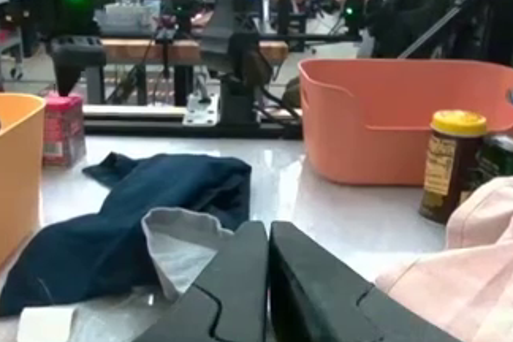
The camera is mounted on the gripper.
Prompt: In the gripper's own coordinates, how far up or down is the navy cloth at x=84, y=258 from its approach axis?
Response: Down: 6.4 inches.

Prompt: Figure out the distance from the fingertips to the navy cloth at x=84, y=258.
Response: Approximately 13.2 inches.

